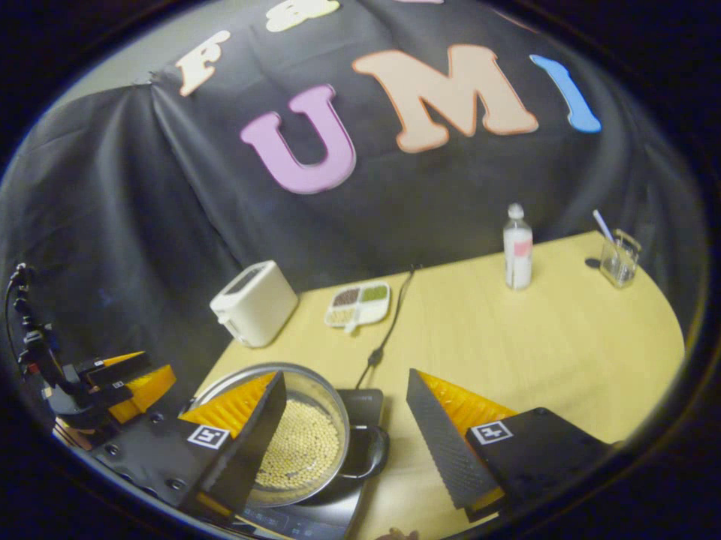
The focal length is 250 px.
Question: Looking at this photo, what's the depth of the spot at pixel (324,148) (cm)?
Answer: 51.6

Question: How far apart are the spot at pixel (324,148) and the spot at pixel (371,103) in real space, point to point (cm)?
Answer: 17.5

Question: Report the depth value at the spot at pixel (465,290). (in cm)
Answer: 50.0

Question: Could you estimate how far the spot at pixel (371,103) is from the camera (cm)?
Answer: 43.1

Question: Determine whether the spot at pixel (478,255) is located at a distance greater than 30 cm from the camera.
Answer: Yes

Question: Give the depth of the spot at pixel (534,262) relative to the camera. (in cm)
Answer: 49.3

